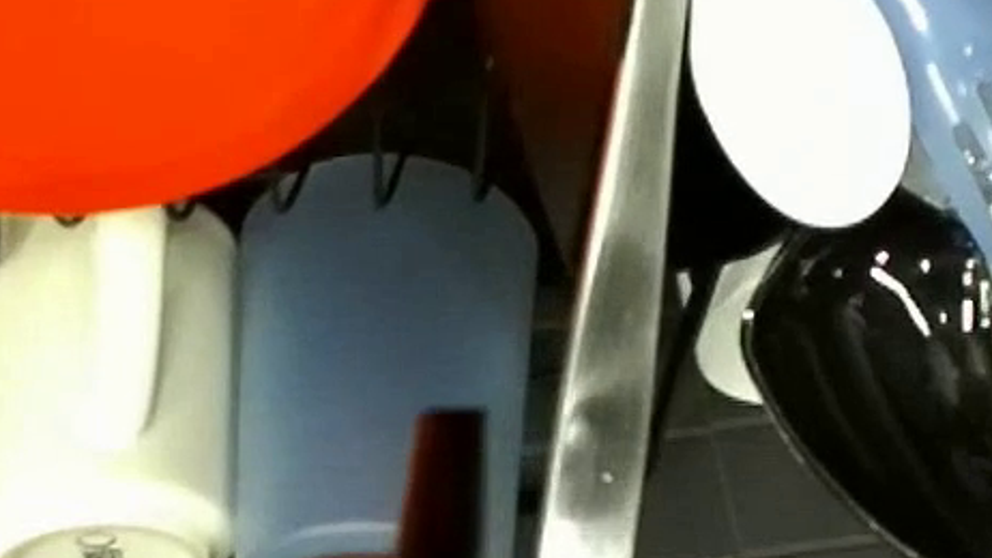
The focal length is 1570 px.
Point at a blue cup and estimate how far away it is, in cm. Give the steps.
Position in the image: (391, 288)
Edges: (237, 377), (524, 393)
Span in pixels = sqrt((524 - 237)**2 + (393 - 377)**2) = 287 px
Real span ~ 7.7 cm
Depth = focal length * real span / span in pixels = 1570 * 7.7 / 287 = 42.1 cm
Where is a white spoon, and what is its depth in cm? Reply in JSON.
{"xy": [801, 89], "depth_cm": 26.5}
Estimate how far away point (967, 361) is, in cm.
29.7
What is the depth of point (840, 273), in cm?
29.4
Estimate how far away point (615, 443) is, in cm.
26.6
